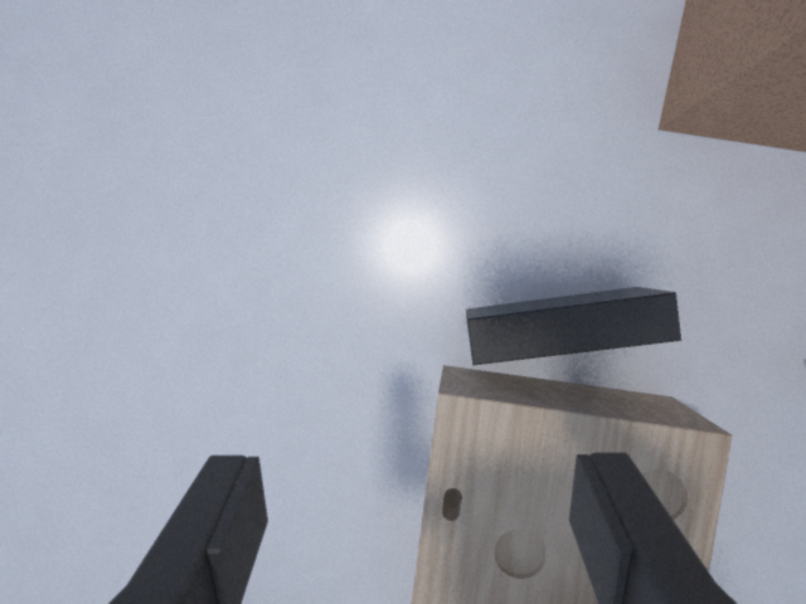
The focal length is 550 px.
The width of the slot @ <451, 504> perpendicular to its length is 7 millimetres.
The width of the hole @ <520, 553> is 20 millimetres.
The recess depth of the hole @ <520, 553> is 3 millimetres.
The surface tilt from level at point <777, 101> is 90 degrees.
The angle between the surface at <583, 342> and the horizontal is 0 degrees.
